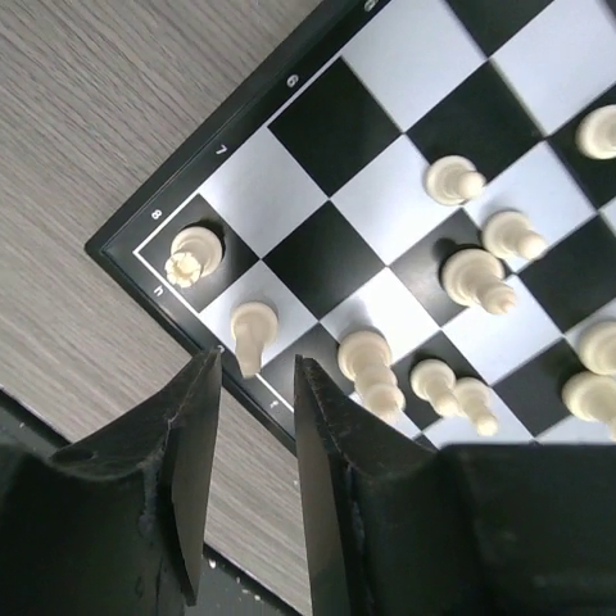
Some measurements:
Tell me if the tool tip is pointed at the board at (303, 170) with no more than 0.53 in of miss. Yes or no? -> No
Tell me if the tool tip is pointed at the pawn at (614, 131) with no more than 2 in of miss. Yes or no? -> No
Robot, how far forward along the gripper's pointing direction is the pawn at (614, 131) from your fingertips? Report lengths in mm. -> 52 mm
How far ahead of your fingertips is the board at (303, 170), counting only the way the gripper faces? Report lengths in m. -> 0.06 m
